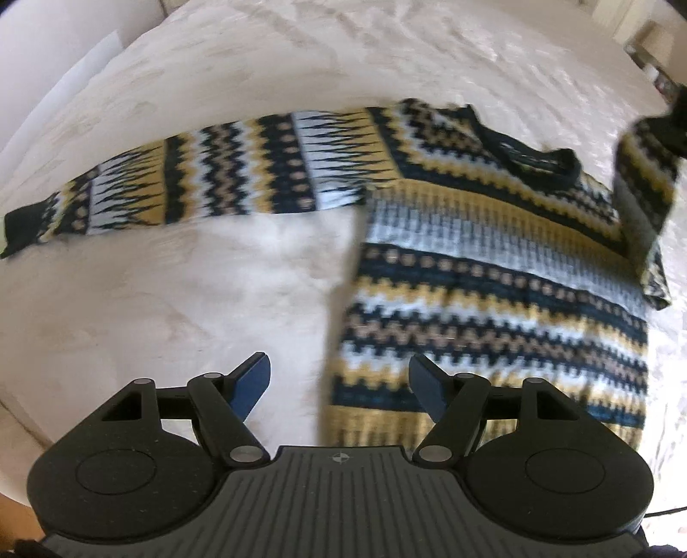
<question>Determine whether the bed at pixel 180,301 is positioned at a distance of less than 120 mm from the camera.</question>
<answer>no</answer>
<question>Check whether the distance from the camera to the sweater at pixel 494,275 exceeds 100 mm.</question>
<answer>yes</answer>
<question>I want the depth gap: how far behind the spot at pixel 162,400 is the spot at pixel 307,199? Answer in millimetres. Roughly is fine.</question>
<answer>approx. 191 mm</answer>
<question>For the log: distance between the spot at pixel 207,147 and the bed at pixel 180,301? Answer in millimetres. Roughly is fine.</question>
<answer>approx. 160 mm</answer>
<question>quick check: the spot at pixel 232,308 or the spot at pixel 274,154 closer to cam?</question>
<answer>the spot at pixel 232,308</answer>
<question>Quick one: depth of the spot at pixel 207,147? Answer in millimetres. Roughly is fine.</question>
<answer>approx. 282 mm</answer>
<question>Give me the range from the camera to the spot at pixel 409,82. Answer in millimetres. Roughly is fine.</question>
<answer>approx. 354 mm</answer>
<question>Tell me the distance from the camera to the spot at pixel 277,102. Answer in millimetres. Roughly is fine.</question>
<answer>approx. 316 mm</answer>
